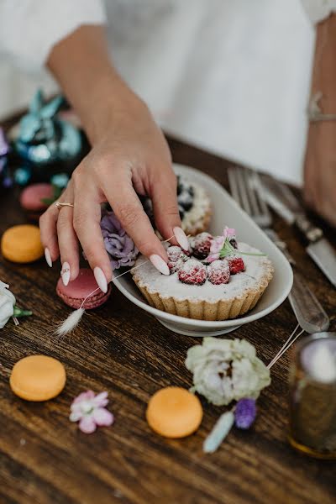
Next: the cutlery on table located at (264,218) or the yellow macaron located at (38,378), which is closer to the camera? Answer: The yellow macaron.
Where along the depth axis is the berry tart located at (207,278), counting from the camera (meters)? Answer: Looks like 0.695 meters.
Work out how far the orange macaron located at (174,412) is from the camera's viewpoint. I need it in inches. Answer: It's roughly 24.4 inches from the lens.
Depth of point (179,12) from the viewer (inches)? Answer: The camera is 41.5 inches from point (179,12).
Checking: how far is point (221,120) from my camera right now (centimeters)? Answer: Maybe 110.7 centimeters.
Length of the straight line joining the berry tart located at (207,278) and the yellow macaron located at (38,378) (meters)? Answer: Just about 0.154 meters.
